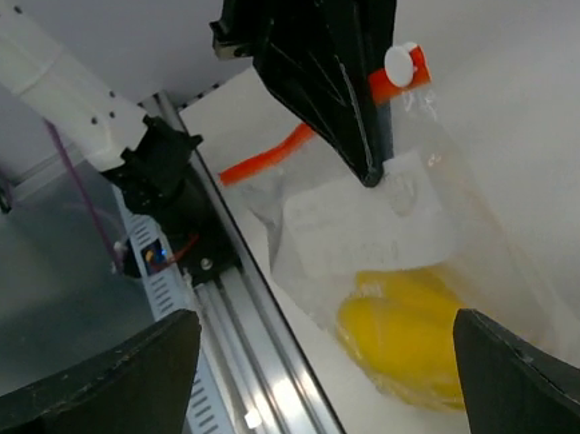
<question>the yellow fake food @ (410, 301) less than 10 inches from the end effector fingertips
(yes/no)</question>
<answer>Yes</answer>
